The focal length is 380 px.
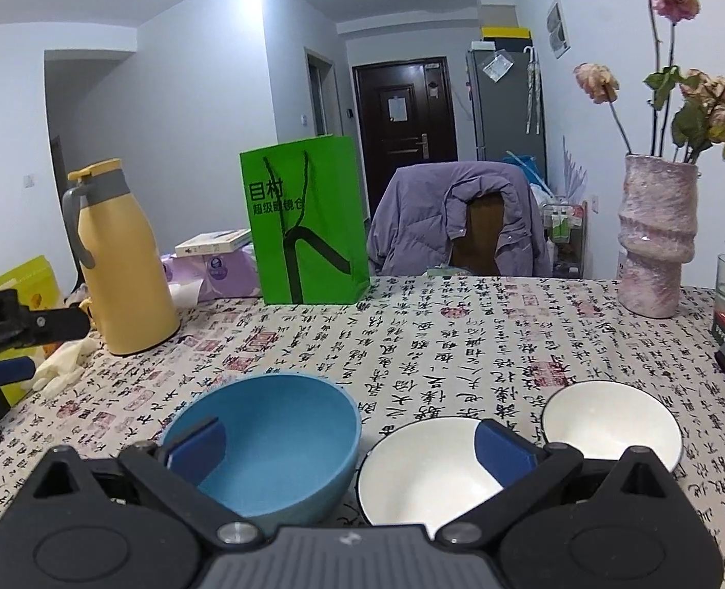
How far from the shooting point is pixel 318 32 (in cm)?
348.0

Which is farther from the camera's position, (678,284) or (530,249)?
(530,249)

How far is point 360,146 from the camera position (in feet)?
15.814

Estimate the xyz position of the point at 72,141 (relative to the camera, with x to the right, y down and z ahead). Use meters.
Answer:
(-3.223, -1.838, 3.121)

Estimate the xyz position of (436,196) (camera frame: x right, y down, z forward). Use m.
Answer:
(0.246, -0.328, 1.224)

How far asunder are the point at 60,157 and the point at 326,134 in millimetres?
3171

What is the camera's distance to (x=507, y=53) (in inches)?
97.03

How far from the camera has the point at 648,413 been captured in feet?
0.764

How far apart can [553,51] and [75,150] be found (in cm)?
458.1

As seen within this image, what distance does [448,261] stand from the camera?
1250 mm

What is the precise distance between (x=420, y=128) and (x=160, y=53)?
126.70 inches

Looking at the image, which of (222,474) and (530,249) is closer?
(222,474)

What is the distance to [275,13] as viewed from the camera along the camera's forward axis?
2.559 metres

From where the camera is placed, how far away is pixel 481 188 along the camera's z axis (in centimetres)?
116.7

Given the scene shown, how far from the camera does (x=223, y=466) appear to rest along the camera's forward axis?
0.286m

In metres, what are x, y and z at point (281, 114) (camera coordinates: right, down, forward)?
(-0.638, -1.468, 2.803)

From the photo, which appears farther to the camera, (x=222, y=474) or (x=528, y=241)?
(x=528, y=241)

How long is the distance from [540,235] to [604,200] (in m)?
0.721

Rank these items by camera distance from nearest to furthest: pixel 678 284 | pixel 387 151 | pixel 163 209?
pixel 678 284
pixel 163 209
pixel 387 151

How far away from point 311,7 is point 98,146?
8.777 feet

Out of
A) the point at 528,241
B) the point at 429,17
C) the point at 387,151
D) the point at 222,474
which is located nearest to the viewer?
the point at 222,474

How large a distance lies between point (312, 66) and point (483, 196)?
10.656ft

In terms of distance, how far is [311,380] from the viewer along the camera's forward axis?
308 mm
